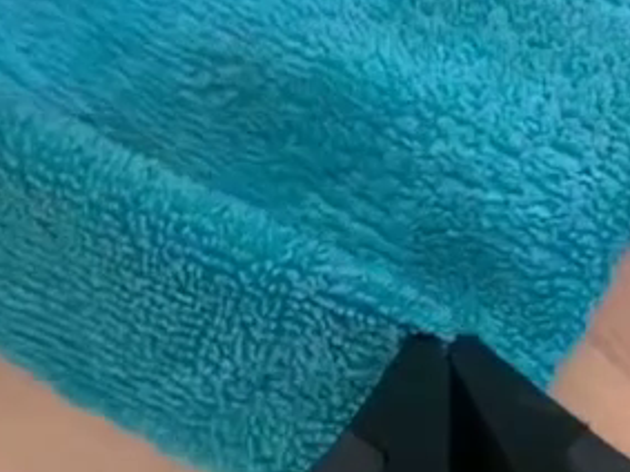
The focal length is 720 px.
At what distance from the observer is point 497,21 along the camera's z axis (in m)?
0.137

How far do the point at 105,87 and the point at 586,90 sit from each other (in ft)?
0.309

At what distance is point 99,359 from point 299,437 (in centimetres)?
4.1

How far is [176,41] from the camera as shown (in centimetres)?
14.8

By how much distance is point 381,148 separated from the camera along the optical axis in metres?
0.135

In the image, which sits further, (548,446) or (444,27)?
(444,27)

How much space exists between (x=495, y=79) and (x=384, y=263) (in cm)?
4.1

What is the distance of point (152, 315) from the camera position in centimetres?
13.4

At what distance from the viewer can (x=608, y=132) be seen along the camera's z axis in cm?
12.8

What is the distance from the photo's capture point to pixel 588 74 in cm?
13.0

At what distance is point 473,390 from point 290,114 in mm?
74

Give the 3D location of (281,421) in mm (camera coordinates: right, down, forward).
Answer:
(-6, 33, 129)

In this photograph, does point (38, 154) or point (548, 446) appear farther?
point (38, 154)

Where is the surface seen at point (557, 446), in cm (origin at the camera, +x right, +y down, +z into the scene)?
(2.4, 2.0, 6.8)

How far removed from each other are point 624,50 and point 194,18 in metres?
0.083

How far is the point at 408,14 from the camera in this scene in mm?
141

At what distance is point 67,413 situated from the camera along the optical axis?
147mm

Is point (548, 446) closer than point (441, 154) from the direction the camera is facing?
Yes

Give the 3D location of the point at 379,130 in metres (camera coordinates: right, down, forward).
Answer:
(0.012, -0.020, 0.135)

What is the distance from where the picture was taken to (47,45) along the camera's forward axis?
155 millimetres

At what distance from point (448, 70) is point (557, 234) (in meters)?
0.037
